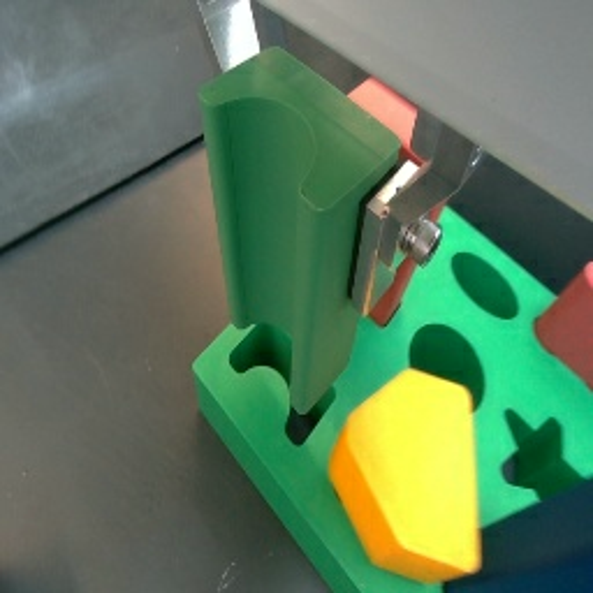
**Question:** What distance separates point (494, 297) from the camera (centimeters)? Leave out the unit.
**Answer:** 29.6

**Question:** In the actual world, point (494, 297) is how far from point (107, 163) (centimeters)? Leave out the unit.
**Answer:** 35.4

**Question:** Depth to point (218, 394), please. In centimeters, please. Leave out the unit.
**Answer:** 21.6

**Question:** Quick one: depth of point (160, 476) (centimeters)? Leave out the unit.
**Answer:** 23.9

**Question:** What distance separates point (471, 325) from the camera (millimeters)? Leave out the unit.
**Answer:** 260

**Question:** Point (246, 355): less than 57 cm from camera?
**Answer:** yes

